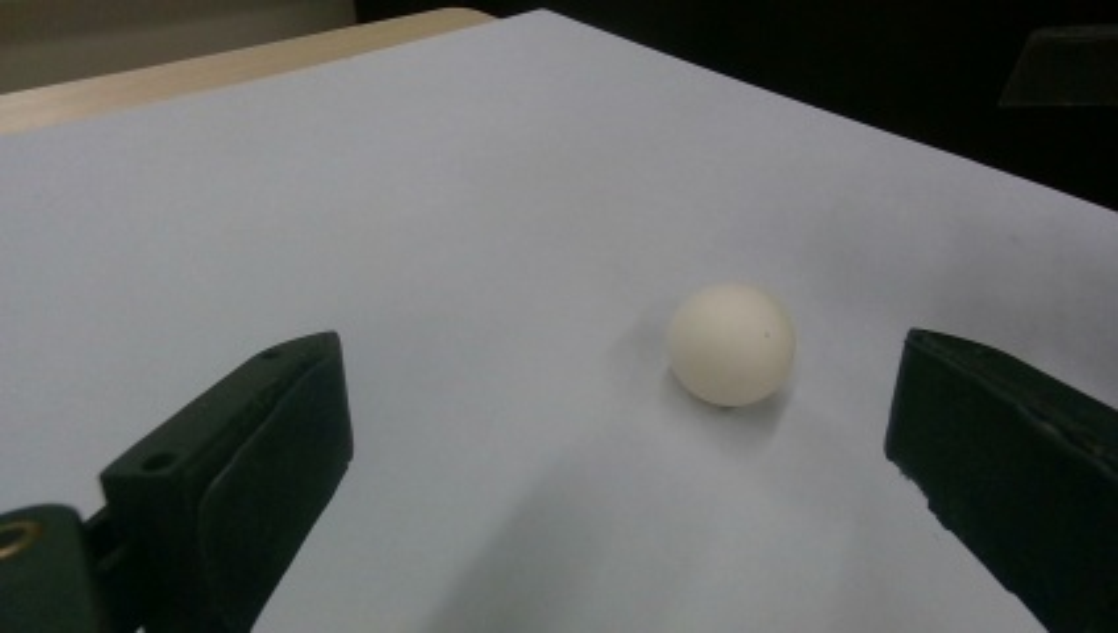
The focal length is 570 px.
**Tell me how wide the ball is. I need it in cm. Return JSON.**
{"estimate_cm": 3.8}

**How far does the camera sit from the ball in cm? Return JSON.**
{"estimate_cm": 17.0}

